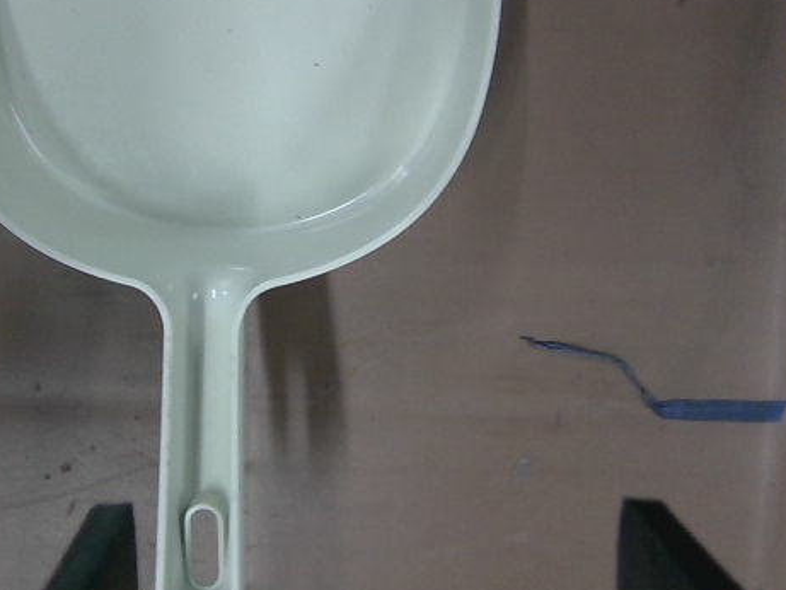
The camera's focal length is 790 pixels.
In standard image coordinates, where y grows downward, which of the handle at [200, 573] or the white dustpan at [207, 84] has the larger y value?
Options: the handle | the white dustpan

the handle

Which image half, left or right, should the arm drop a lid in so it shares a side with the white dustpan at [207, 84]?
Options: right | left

left

